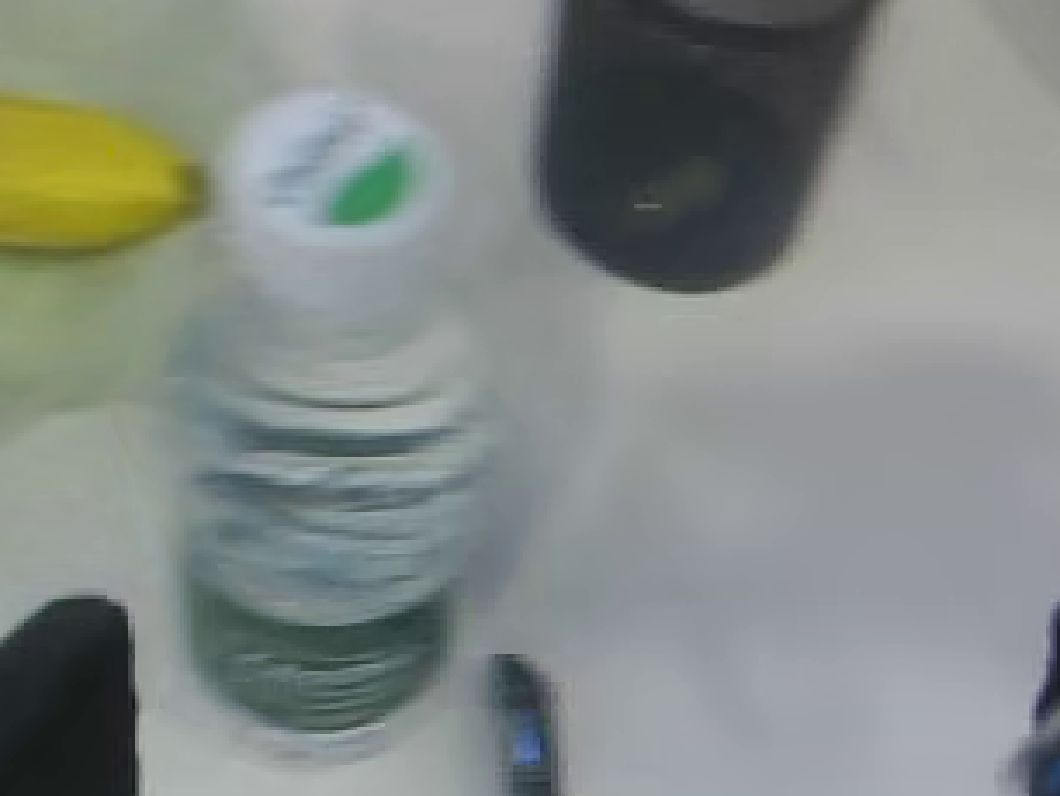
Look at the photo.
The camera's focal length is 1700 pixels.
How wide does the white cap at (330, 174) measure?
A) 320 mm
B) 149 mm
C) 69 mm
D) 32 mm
D) 32 mm

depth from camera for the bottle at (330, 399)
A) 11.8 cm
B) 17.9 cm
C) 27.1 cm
C) 27.1 cm

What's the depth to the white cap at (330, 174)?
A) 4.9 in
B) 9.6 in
B) 9.6 in

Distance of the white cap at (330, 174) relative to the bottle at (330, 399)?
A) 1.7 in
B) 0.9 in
A) 1.7 in

